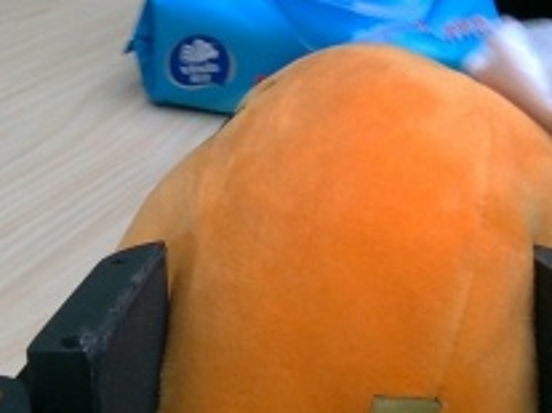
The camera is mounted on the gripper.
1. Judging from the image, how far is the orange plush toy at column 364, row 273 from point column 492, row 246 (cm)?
2 cm
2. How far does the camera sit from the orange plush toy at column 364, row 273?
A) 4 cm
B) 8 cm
B
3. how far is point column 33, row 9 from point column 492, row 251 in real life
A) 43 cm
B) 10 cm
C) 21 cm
A
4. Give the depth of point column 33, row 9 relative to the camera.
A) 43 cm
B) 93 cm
A
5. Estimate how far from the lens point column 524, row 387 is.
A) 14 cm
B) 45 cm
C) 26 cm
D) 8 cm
D
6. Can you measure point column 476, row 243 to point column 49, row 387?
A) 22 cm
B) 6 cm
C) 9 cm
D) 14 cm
B
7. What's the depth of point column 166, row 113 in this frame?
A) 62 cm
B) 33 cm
B
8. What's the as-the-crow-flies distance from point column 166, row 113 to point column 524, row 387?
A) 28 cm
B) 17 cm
A
